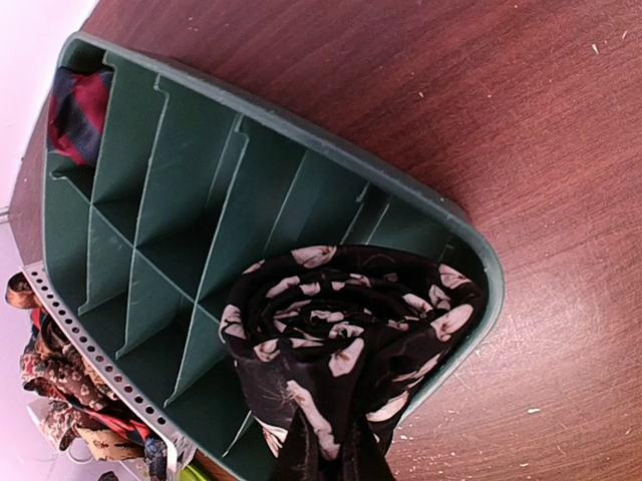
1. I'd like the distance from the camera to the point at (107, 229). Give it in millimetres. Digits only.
238
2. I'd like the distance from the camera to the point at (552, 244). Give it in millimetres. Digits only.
165
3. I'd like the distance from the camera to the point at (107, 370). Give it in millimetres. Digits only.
268
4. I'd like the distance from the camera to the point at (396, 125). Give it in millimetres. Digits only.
184
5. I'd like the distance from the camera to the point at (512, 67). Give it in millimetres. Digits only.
149
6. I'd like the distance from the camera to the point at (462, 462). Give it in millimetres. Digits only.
224
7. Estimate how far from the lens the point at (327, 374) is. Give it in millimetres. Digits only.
70
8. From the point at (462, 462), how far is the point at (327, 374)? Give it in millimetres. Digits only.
246
